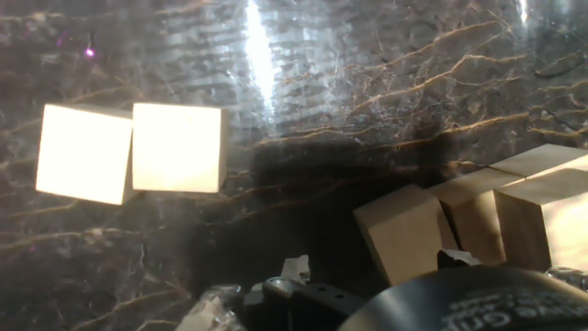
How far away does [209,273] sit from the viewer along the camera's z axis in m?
0.30

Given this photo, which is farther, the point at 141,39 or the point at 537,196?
the point at 141,39

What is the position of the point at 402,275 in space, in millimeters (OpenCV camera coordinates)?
(65, 68, 264)

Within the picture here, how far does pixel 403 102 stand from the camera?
0.971 feet

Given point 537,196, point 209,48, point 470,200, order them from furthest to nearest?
point 209,48 > point 470,200 > point 537,196

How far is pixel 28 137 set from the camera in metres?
0.28

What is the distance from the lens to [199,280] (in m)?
0.30

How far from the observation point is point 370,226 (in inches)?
10.24

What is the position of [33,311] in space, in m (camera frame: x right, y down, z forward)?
(-0.191, 0.102, 0.298)

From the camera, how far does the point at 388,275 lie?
26.4 centimetres

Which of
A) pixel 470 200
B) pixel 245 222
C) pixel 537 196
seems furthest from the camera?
pixel 245 222

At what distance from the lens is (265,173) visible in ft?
0.97

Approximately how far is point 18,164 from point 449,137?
30.0 centimetres

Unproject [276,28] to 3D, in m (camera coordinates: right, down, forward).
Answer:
(-0.016, -0.095, 0.281)

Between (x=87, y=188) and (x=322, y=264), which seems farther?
(x=322, y=264)

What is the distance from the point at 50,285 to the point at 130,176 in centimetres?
12.2

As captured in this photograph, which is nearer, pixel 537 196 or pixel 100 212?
pixel 537 196

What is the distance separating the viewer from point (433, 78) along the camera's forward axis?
0.967 feet

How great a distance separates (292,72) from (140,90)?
10.4 cm

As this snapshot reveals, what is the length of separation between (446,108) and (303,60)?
108 mm

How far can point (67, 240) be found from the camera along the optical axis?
0.29m

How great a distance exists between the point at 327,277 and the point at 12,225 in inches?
8.84

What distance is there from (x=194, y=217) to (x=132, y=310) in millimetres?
83
